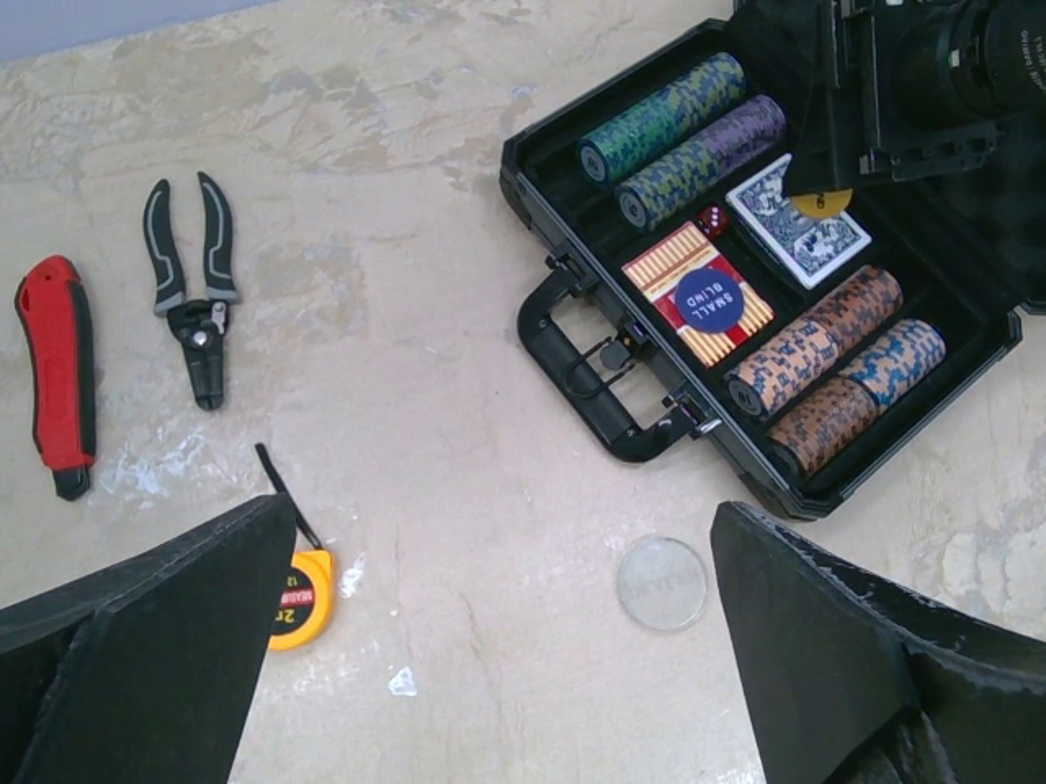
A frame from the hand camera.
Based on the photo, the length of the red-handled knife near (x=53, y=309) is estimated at 16.0 centimeters.
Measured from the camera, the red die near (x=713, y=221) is 50.6 centimeters away.
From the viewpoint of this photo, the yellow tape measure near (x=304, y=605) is 41.5 centimeters away.
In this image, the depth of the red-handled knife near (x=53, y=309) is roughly 45.4 centimeters.
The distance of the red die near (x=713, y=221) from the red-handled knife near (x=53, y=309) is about 44.9 centimeters.
